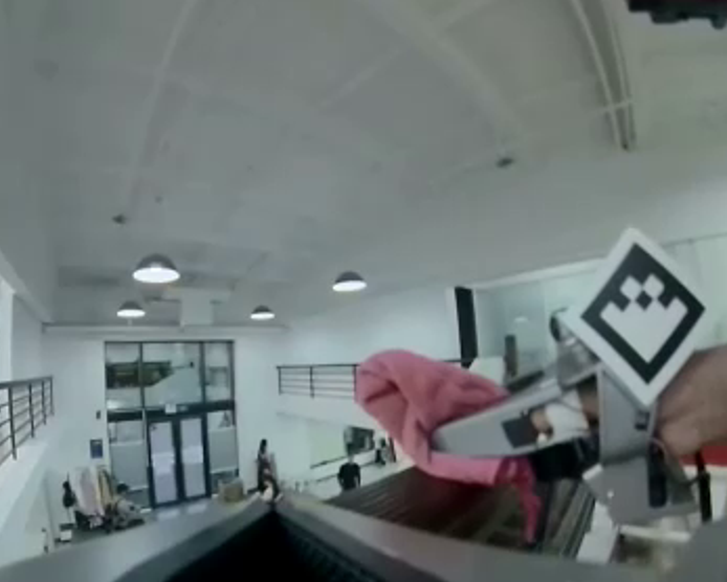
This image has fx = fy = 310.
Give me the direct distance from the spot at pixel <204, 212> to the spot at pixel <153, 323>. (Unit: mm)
~3324 mm
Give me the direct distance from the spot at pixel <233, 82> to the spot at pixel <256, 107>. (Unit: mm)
~396 mm
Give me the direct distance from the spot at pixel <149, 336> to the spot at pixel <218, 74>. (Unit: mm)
~5771 mm
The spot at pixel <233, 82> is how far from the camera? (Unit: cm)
The camera is 251.7 cm from the spot at pixel <233, 82>.
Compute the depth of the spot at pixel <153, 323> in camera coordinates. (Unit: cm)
Looks like 589.0 cm.
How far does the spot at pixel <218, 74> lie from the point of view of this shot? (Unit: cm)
I'd estimate 237.2 cm.
